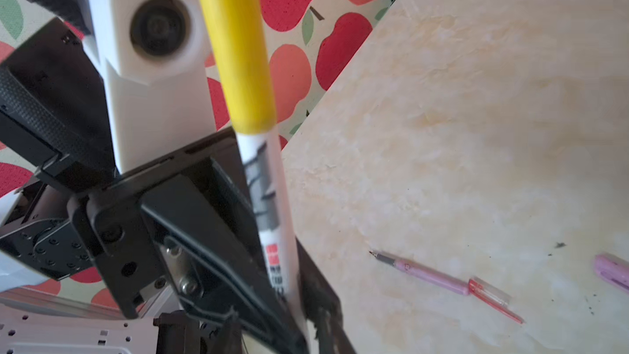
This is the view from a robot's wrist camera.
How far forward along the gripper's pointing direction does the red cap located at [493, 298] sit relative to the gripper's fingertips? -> Approximately 5.7 in.
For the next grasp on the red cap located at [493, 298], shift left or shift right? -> Right, that's it.
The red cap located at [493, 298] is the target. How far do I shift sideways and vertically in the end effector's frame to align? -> You'd move 8.7 in right and 6.6 in down.
